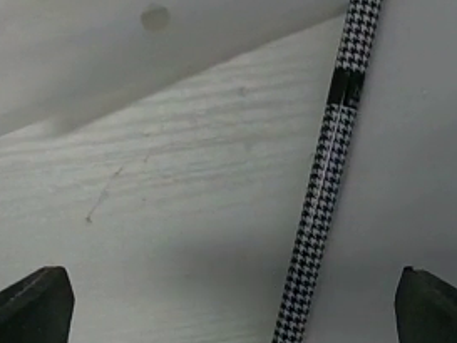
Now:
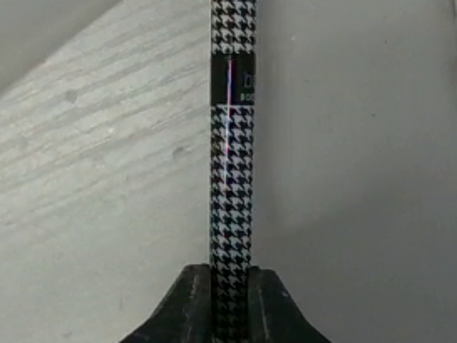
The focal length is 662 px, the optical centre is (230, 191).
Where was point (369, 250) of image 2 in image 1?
[443, 267]
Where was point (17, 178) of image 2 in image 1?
[184, 143]
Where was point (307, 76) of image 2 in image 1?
[429, 121]
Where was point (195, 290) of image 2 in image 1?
on the gripper
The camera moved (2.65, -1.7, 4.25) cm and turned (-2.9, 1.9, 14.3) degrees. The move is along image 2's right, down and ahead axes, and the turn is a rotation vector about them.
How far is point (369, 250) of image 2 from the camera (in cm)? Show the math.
Same point in image 1: (443, 267)
Lens distortion: small
Corrected for the turn = (443, 267) rotated by (2.9, -1.9, -14.3) degrees = (427, 182)
Parallax in y = 182 - 250 = -68 px
Pixels from centre = 182 - 191 = -9 px
Depth = (focal length * move down - pixels from centre * move ahead) / parallax = (662 * (-1.7) - (-9) * 4.25) / (-68) = (-1125.4 - (-38.25)) / (-68) = -1087.15 / (-68) = 16.0 cm
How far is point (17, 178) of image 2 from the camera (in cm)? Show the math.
Same point in image 1: (184, 143)
Lens distortion: small
Corrected for the turn = (184, 143) rotated by (2.9, -1.9, -14.3) degrees = (147, 125)
Parallax in x = 147 - 17 = 130 px
Pixels from centre = 147 - 230 = -83 px
Depth = (focal length * move right - pixels from centre * move ahead) / parallax = (662 * 2.65 - (-83) * 4.25) / 130 = (1754.3 - (-352.75)) / 130 = 2107.05 / 130 = 16.2 cm
